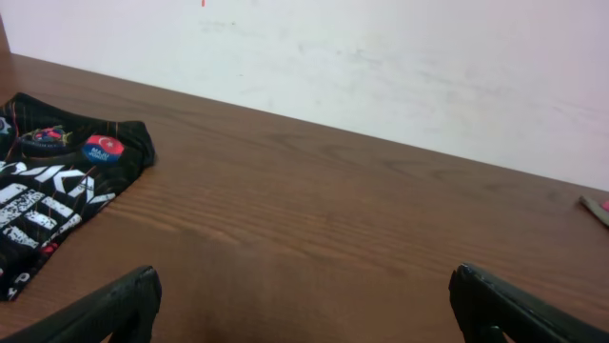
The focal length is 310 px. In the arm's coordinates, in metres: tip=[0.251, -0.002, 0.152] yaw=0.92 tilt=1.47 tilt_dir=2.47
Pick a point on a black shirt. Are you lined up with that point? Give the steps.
Black shirt: at (48, 201)
Spot straight below the gripper: below the image
Error right in the image ≈ -0.202 m
Error up in the image ≈ 0.153 m
Image right, in the arm's axes = (cos(yaw), sin(yaw)) = (cos(0.92), sin(0.92)) = (0.606, 0.796)
Image up, in the arm's axes = (-sin(yaw), cos(yaw)) = (-0.796, 0.606)
Move = error right × image right + error up × image up = -0.202 × (0.606, 0.796) + 0.153 × (-0.796, 0.606) = (-0.244, -0.068) m
Target = tip + move = (0.251, -0.002) + (-0.244, -0.068) = (0.007, -0.070) m
Length of the move = √((-0.244)² + (-0.068)²) = 0.253 m
Lined up (within 0.02 m)? 0.253 ≥ 0.02, so no
